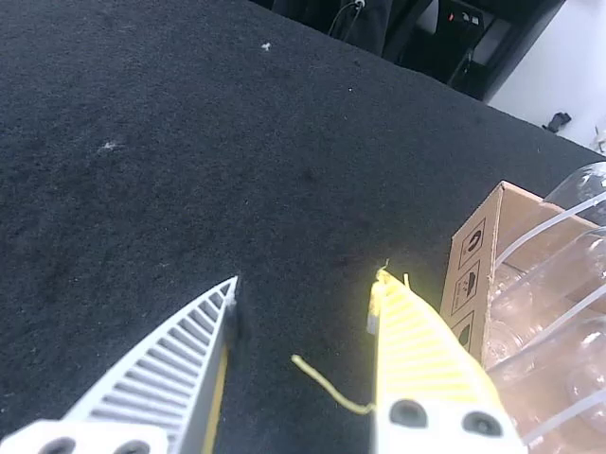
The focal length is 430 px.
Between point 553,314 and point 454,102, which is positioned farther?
point 454,102

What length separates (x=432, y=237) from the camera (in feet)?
0.886

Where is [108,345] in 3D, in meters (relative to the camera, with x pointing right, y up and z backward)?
(-0.077, -0.052, -0.182)

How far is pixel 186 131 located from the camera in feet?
0.879

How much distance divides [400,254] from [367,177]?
0.062 meters

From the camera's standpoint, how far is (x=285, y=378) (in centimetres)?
19.3

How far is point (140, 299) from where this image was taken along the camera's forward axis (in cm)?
19.7

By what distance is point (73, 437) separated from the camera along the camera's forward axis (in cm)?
6.9

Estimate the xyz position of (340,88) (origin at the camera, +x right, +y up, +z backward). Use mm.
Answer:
(39, 107, -346)

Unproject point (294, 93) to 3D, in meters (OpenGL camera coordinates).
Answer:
(0.002, 0.097, -0.325)

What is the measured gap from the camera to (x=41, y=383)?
167mm

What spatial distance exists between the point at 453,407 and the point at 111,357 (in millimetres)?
146

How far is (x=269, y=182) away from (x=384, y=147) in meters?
0.101

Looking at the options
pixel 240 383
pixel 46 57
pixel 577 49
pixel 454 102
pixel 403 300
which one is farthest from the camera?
pixel 577 49

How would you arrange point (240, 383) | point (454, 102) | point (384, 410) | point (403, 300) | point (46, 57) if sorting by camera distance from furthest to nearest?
1. point (454, 102)
2. point (46, 57)
3. point (240, 383)
4. point (403, 300)
5. point (384, 410)

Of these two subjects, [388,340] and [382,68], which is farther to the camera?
[382,68]

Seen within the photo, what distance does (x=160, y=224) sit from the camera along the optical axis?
0.733 feet

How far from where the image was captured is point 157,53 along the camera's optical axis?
0.306 metres

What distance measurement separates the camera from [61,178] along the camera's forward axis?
22.3 centimetres

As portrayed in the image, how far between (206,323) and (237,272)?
0.113 meters

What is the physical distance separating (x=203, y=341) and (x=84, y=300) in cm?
11.5

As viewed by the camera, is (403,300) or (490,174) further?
(490,174)

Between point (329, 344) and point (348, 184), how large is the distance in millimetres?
111
